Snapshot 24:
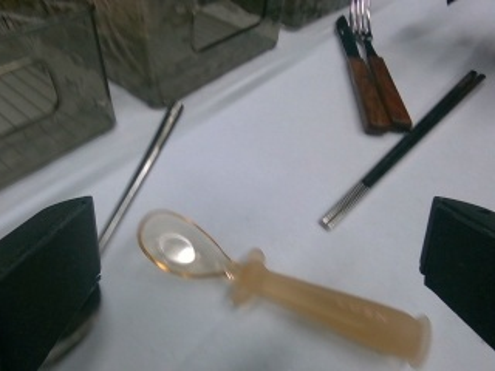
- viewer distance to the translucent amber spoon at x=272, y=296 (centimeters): 14.7
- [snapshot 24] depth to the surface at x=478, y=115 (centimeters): 27.5
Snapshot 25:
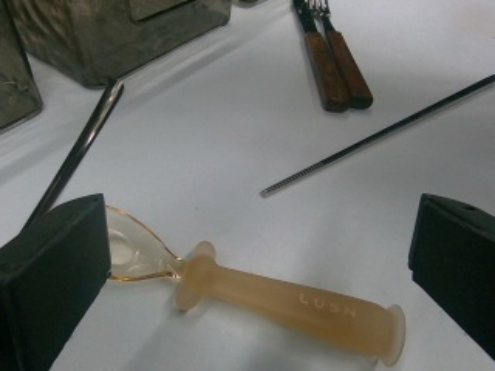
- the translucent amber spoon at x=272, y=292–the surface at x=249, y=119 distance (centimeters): 11.6
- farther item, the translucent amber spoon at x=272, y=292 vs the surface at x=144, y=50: surface at x=144, y=50
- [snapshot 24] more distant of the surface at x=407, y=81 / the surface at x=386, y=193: surface at x=407, y=81
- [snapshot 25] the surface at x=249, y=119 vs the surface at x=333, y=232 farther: surface at x=249, y=119
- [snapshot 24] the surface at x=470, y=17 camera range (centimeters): 41.1
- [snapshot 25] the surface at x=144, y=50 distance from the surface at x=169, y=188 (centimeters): 11.1
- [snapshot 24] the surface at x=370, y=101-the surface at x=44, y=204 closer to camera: surface at x=44, y=204
